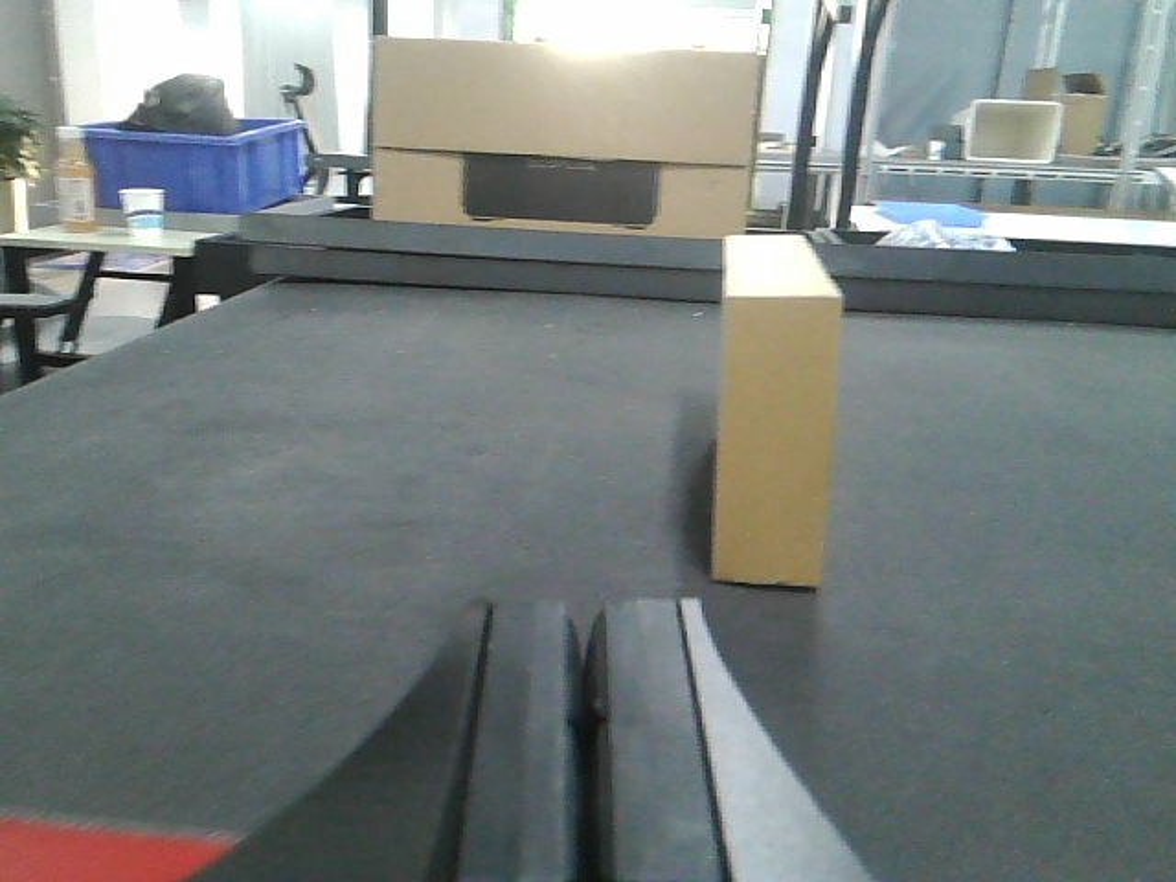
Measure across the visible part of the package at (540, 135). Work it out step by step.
Physical span ≈ 49.7 cm
Edges: (373, 128), (751, 146)
Span in pixels = √((751 - 373)² + (146 - 128)²) = 378 px
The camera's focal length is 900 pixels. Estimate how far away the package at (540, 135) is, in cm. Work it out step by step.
Depth = focal length · physical span / span in pixels = 900 · 49.7 / 378 = 118.3 cm
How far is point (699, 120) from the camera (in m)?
1.145
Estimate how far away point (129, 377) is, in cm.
75.9
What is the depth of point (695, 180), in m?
1.168
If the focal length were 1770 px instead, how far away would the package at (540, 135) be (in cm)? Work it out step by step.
Depth = focal length · physical span / span in pixels = 1770 · 49.7 / 378 = 232.7 cm
